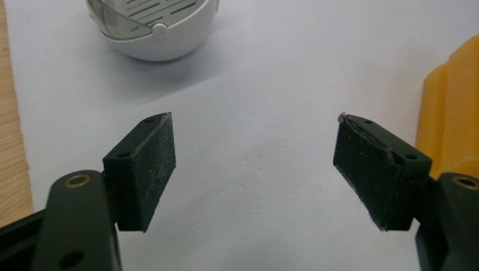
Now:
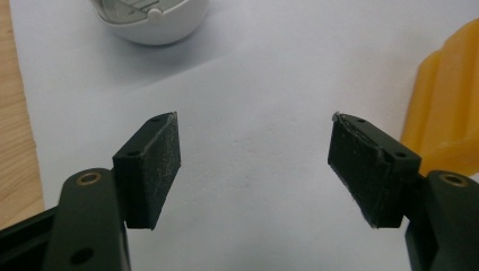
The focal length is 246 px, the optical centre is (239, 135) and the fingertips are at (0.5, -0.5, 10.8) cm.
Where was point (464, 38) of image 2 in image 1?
[472, 52]
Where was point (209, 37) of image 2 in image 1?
[213, 54]
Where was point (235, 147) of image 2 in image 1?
[244, 165]
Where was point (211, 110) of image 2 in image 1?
[217, 126]
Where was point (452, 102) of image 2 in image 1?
[470, 114]
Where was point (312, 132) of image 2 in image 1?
[323, 148]
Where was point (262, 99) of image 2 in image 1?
[270, 115]
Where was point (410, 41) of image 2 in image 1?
[413, 56]
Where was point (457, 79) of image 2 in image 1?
[472, 91]
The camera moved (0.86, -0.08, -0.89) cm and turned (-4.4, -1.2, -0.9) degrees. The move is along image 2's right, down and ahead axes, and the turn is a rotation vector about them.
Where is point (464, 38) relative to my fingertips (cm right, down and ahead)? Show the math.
Same point in image 1: (472, 52)
Lens distortion: small
With the camera's turn undone = (472, 52) rotated by (4.4, 1.2, 0.9) degrees = (491, 32)
Parallax in x = 491 - 464 = 27 px
Pixels from centre = 491 - 239 = 252 px
Depth = (focal length * move right - pixels from centre * move ahead) / parallax = (246 * 0.86 - 252 * (-0.89)) / 27 = (211.56 - (-224.28)) / 27 = 435.84 / 27 = 16.1 cm
Right of the camera ≈ 14.9 cm
Down from the camera ≈ -6.4 cm
Offset = (right, down, depth) - fingertips = (14.9, -6.4, 16.1) - (0.5, -0.5, 10.8) = (14.4, -5.9, 5.3) cm
Would closing now pinch that exact spot? no
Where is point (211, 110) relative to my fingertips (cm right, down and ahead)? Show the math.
Same point in image 1: (217, 126)
Lens distortion: small
With the camera's turn undone = (217, 126) rotated by (4.4, 1.2, 0.9) degrees = (222, 107)
Parallax in x = 222 - 211 = 11 px
Pixels from centre = 222 - 239 = -17 px
Depth = (focal length * move right - pixels from centre * move ahead) / parallax = (246 * 0.86 - (-17) * (-0.89)) / 11 = (211.56 - 15.13) / 11 = 196.43 / 11 = 17.9 cm
Right of the camera = (x - centre x) * depth / focal length = (211 - 239) * 17.9 / 246 = -2.0 cm
Down from the camera = (y - centre y) * depth / focal length = (110 - 135) * 17.9 / 246 = -1.8 cm
Offset = (right, down, depth) - fingertips = (-2.0, -1.8, 17.9) - (0.5, -0.5, 10.8) = (-2.5, -1.3, 7.1) cm
Would closing now pinch that exact spot? no
